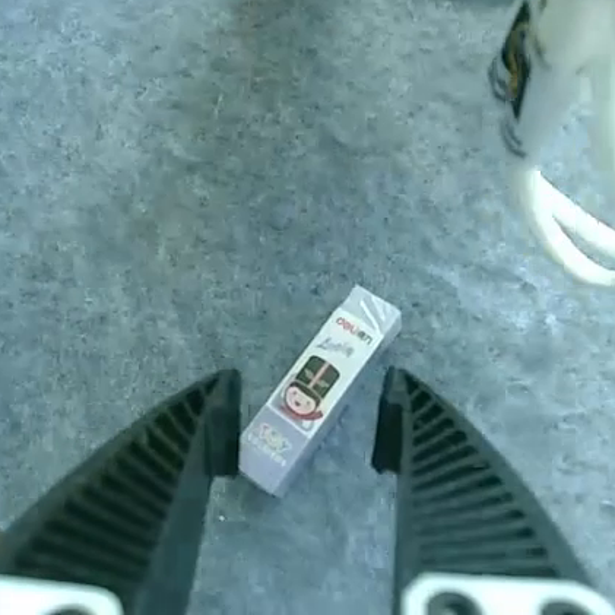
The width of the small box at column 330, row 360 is 1.7 centimeters.
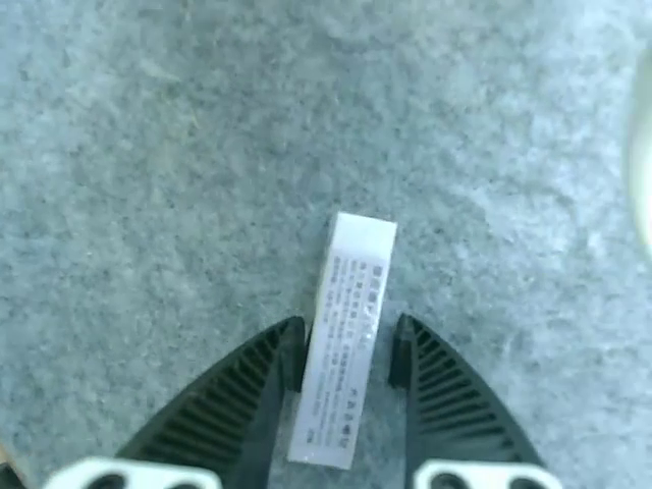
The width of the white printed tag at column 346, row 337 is 1.6 centimeters.
